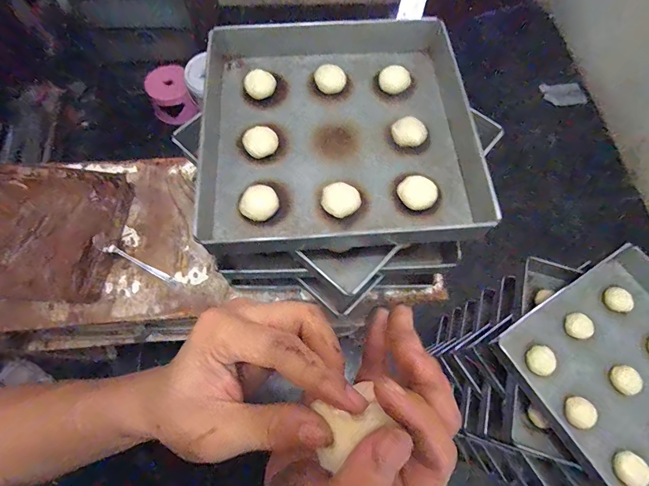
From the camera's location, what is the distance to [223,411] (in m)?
0.19

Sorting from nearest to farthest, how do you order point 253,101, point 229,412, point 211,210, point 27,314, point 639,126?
point 229,412 → point 211,210 → point 253,101 → point 27,314 → point 639,126

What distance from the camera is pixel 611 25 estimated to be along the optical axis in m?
1.73

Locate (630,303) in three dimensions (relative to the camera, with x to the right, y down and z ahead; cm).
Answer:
(66.2, 13.0, 76.4)

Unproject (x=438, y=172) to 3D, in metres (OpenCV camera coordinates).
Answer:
(0.181, -0.112, 0.560)

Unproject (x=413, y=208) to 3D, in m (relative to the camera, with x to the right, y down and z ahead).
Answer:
(0.134, -0.053, 0.536)

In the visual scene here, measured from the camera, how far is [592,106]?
5.692 feet

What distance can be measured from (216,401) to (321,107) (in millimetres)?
539

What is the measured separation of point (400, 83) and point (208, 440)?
0.61m

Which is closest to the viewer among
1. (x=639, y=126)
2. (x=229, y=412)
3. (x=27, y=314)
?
(x=229, y=412)

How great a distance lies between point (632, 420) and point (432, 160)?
2.263 ft

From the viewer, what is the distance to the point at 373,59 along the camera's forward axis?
2.160ft

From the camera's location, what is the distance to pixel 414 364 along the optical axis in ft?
0.58

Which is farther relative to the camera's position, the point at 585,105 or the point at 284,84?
the point at 585,105

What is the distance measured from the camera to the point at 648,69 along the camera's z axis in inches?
65.04

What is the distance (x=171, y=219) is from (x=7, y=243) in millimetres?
333

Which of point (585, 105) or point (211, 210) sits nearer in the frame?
point (211, 210)

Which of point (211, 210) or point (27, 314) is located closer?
point (211, 210)

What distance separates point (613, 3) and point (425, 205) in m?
1.96

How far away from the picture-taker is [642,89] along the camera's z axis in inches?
66.30

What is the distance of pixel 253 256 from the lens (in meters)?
0.51

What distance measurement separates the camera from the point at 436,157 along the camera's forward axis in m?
0.57

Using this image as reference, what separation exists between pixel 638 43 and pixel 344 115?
6.217ft
